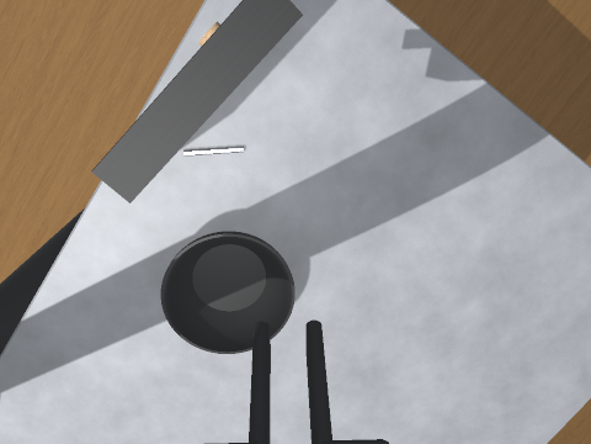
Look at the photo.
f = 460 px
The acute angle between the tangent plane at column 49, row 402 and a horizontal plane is 0°.
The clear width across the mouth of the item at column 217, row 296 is 0.12 m.
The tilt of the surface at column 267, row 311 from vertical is 38°.
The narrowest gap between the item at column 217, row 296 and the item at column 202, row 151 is 0.07 m.
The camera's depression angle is 70°.
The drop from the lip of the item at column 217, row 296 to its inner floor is 0.04 m.
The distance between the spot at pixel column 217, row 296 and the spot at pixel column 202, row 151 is 0.15 m.
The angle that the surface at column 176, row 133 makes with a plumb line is 90°.
